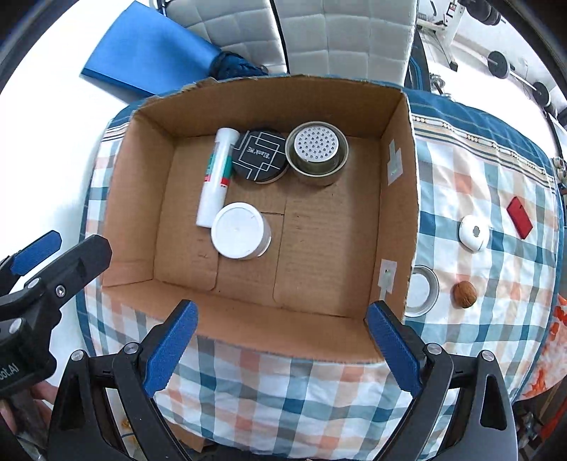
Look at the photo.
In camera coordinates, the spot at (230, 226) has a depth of 25.3 centimeters.
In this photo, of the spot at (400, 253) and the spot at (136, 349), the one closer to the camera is the spot at (136, 349).
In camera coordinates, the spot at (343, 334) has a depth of 20.1 centimeters.
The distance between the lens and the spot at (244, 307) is 26.0 centimeters.
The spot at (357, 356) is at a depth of 15.3 centimeters.
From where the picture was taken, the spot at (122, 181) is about 22.8 centimeters away.
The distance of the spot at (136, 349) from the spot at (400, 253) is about 20.0 centimeters.
